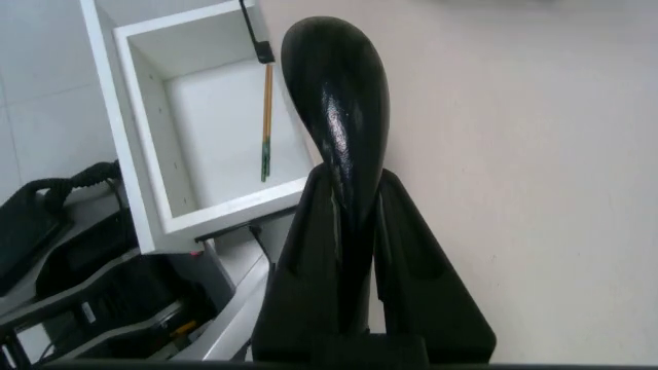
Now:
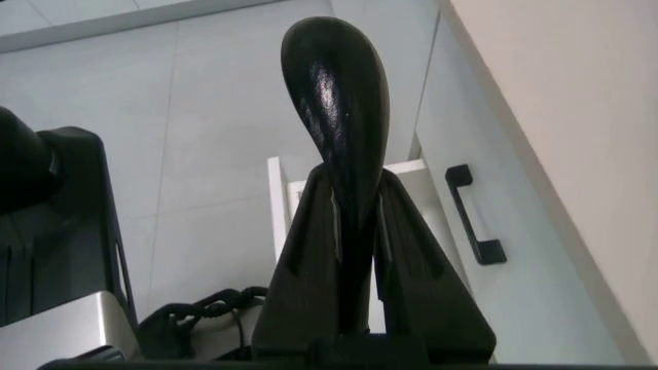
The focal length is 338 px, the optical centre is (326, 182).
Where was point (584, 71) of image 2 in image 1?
out of view
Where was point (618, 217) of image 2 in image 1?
out of view
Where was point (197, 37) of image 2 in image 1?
out of view
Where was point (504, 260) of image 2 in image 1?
[272, 58]
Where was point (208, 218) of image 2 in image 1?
[72, 102]
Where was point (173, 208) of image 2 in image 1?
[25, 94]
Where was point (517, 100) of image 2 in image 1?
out of view
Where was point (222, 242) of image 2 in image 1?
[94, 125]
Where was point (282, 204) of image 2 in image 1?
[102, 47]
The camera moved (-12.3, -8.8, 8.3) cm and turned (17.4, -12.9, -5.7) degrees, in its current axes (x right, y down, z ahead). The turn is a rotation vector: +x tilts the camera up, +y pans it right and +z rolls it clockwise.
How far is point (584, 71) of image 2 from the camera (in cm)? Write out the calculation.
In image 1: out of view, so can't triangulate
Depth ~ 24.6 cm
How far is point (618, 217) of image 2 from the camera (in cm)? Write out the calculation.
In image 1: out of view, so can't triangulate
Depth ~ 19.1 cm
